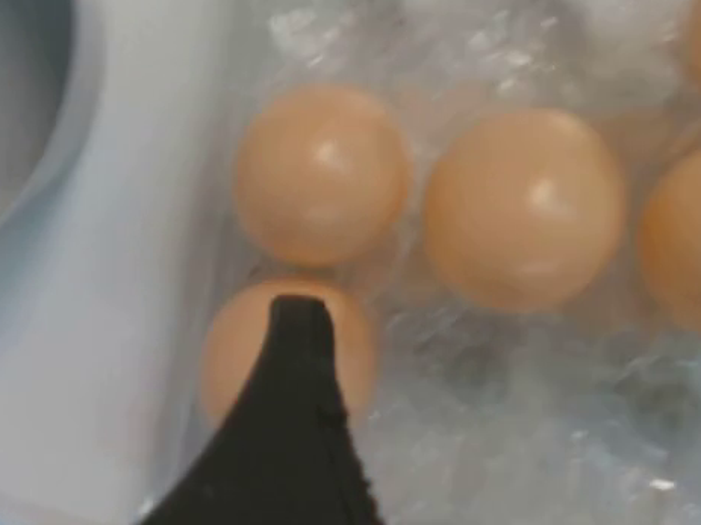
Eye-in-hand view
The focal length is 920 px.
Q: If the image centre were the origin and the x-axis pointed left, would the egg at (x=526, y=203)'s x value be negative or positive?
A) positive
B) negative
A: B)
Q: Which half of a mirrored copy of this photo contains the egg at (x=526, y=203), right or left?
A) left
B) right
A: A)
